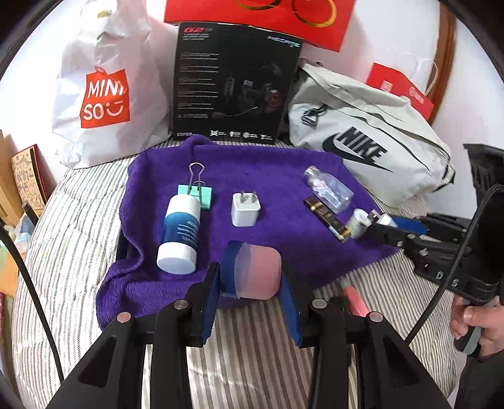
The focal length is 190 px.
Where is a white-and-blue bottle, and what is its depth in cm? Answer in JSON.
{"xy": [180, 233], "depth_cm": 16.2}
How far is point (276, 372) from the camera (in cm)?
12.7
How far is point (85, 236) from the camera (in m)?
0.176
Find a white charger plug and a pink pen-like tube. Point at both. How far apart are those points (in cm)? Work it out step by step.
White charger plug: pixel (246, 209), depth ~ 20.3 cm
Pink pen-like tube: pixel (354, 298), depth ~ 17.4 cm
Difference in the image plane ~ 15.1 cm
Depth difference = 20.3 - 17.4 = 2.9 cm
Total distance = sqrt(difference in the image plane**2 + depth difference**2) = sqrt(15.1**2 + 2.9**2) = 15.4 cm
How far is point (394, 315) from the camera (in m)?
0.170
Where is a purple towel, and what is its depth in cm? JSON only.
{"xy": [277, 175], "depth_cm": 30.2}
